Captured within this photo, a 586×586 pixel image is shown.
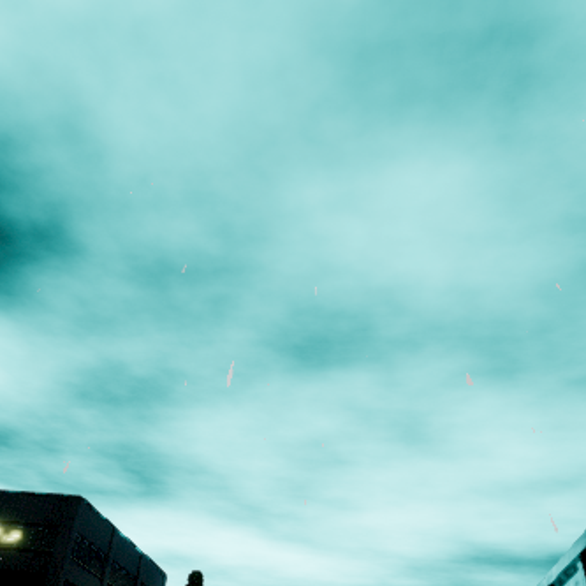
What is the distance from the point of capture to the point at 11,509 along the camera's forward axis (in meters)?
42.0

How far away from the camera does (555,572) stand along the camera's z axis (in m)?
48.1

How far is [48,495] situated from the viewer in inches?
1674

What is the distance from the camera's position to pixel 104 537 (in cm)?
4672

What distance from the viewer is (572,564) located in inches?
1767

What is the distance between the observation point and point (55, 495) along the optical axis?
1672 inches

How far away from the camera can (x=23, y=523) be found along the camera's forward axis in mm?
41243

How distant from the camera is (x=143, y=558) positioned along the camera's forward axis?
5482cm

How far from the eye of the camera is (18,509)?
41948 mm
